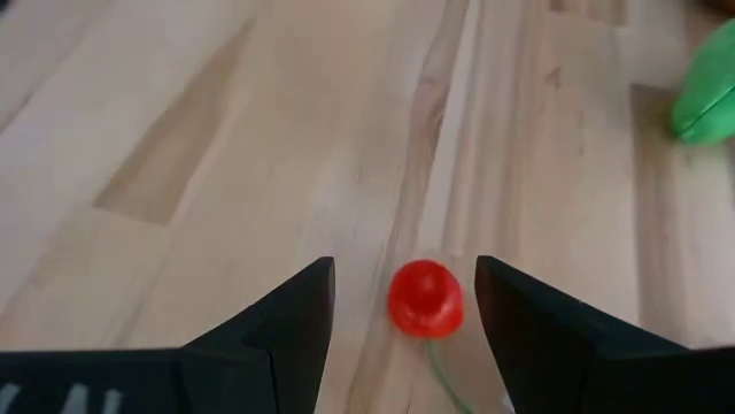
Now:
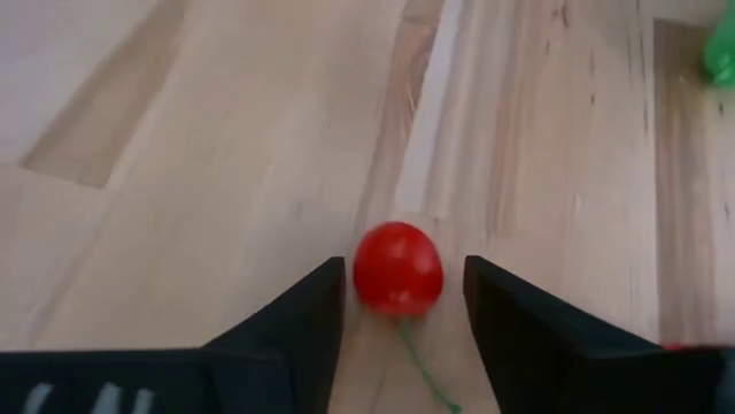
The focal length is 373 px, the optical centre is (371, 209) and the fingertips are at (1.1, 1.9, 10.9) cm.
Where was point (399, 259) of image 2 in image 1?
[426, 292]
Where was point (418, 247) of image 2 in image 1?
[442, 282]
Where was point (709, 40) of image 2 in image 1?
[676, 103]
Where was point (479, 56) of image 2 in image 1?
[485, 114]
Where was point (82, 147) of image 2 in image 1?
[146, 190]
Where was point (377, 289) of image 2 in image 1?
[408, 315]
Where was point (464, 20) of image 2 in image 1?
[472, 81]
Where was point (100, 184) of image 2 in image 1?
[163, 222]
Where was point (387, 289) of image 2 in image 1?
[417, 316]
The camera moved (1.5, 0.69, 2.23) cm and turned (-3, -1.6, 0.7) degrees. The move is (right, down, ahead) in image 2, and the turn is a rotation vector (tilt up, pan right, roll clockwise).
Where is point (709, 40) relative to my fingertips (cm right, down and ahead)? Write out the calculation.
Same point in image 1: (676, 103)
Lens distortion: small
Without the rotation = (676, 103) rotated by (3, 1.6, -0.7) degrees = (698, 75)
Parallax in y = 75 - 40 = 35 px
Pixels from centre = 75 - 209 = -134 px
Depth = (focal length × move down - pixels from centre × move ahead) / parallax = (373 × 0.69 - (-134) × 2.23) / 35 = (257.37 - (-298.82)) / 35 = 556.19 / 35 = 15.9 cm
Right of the camera = (x - centre x) × depth / focal length = (709 - 371) × 15.9 / 373 = 14.4 cm
Down from the camera = (y - centre y) × depth / focal length = (40 - 209) × 15.9 / 373 = -7.2 cm
From the fingertips = (right, down, depth) - fingertips = (14.4, -7.2, 15.9) - (1.1, 1.9, 10.9) = (13.3, -9.1, 5.0) cm
Is that point where the fingertips would close? no
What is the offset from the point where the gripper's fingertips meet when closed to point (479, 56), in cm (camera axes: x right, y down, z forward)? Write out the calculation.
Same point in image 1: (485, 114)
Lens distortion: small
Without the rotation = (485, 114) rotated by (3, 1.6, -0.7) degrees = (497, 90)
Parallax in y = 90 - 56 = 34 px
Pixels from centre = 90 - 209 = -119 px
Depth = (focal length × move down - pixels from centre × move ahead) / parallax = (373 × 0.69 - (-119) × 2.23) / 34 = (257.37 - (-265.37)) / 34 = 522.74 / 34 = 15.4 cm
Right of the camera = (x - centre x) × depth / focal length = (479 - 371) × 15.4 / 373 = 4.5 cm
Down from the camera = (y - centre y) × depth / focal length = (56 - 209) × 15.4 / 373 = -6.3 cm
From the fingertips = (right, down, depth) - fingertips = (4.5, -6.3, 15.4) - (1.1, 1.9, 10.9) = (3.4, -8.2, 4.5) cm
Is that point where the fingertips would close? no
